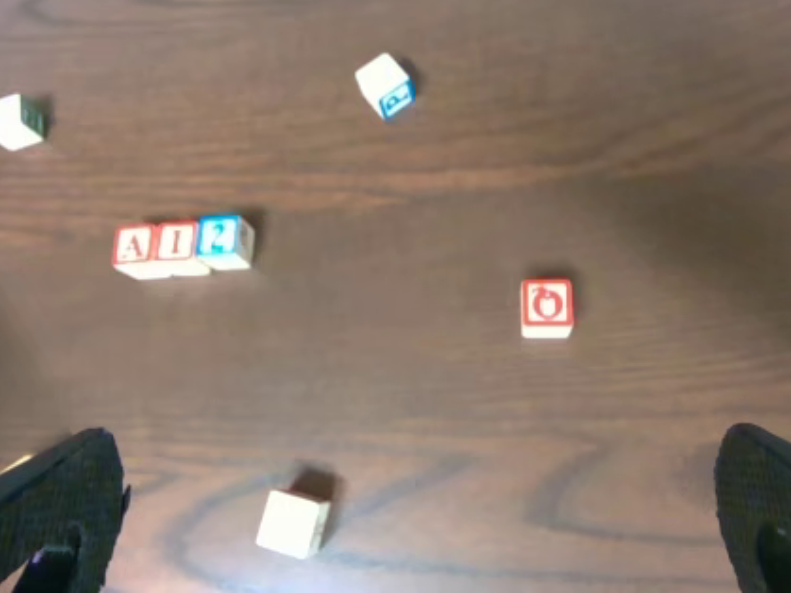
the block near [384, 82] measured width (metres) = 0.03
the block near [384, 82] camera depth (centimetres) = 45
